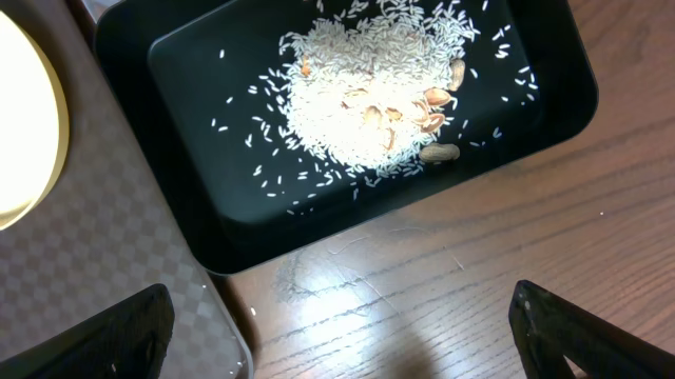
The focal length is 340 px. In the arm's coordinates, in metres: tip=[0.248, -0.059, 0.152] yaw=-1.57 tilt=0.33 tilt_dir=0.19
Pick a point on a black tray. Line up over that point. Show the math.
Black tray: pixel (162, 37)
Going straight down, the gripper lands at: (348, 217)
Offset right in the image: about -0.137 m
Offset up in the image: about 0.129 m
Image right, in the arm's axes = (cos(yaw), sin(yaw)) = (cos(-1.57), sin(-1.57)) = (0.001, -1.000)
Image up, in the arm's axes = (-sin(yaw), cos(yaw)) = (1.000, 0.001)
Move = offset right * image right + offset up * image up = -0.137 * (0.001, -1.000) + 0.129 * (1.000, 0.001) = (0.129, 0.137) m
Target = tip + move = (0.248, -0.059) + (0.129, 0.137) = (0.377, 0.078) m
Length of the move = sqrt(0.129^2 + 0.137^2) = 0.188 m
Already lined up (within 0.02 m)? 0.188 >= 0.02, so no
